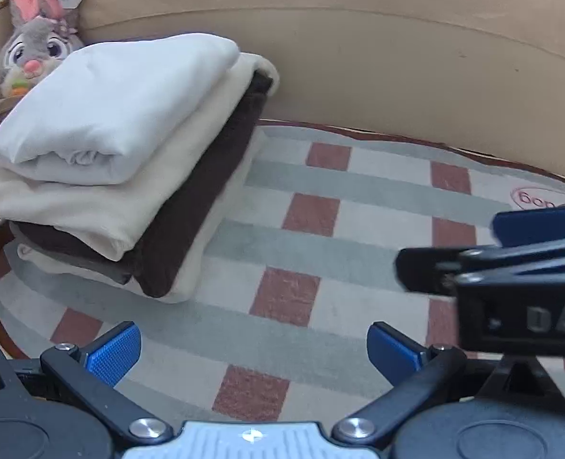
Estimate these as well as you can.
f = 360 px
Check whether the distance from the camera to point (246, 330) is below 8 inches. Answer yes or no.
no

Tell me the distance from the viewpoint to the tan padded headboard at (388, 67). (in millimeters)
I'd say 519 millimeters.

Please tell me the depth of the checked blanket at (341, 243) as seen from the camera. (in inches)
I'd estimate 18.6 inches.

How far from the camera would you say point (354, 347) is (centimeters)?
37.1 centimeters from the camera.

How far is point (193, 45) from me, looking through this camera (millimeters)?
The camera is 346 millimeters from point (193, 45).

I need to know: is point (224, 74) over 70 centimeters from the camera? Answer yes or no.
no

